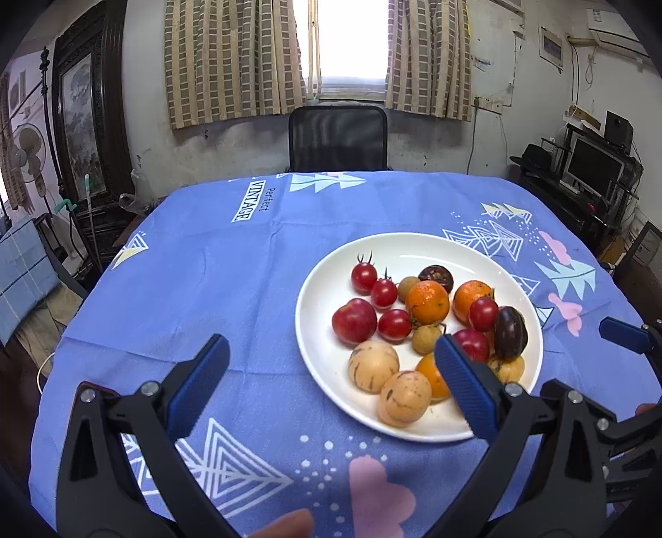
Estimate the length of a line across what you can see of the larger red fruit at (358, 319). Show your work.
Physical size ≈ 3.9 cm
Opposite edges: (337, 335), (373, 309)
Apparent size = √((373 - 337)² + (335 - 309)²) = 44 px
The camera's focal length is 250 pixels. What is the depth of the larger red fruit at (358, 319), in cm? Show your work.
Depth = focal length × physical size / apparent size = 250 × 3.9 / 44 = 22.2 cm
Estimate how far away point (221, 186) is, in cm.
53.5
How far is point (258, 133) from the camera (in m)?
1.139
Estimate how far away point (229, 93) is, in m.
0.969
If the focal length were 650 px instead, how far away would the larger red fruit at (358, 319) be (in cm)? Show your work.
Depth = focal length × physical size / apparent size = 650 × 3.9 / 44 = 57.6 cm
